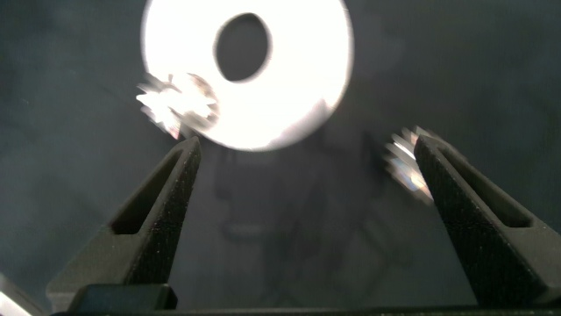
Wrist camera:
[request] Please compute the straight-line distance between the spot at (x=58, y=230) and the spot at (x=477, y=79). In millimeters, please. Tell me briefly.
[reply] Somewhere around 363 mm.
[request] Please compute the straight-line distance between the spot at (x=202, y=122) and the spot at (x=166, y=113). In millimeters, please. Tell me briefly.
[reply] Somewhere around 25 mm.
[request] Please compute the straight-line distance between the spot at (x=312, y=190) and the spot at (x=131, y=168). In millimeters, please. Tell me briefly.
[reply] Somewhere around 149 mm.
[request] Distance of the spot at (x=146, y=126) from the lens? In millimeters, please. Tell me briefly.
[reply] Approximately 227 mm.
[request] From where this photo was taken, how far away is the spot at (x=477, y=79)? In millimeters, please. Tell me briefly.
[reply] Roughly 207 mm.
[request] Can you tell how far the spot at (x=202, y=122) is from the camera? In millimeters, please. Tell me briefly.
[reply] 204 mm.
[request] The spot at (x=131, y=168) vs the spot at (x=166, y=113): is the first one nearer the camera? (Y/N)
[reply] N
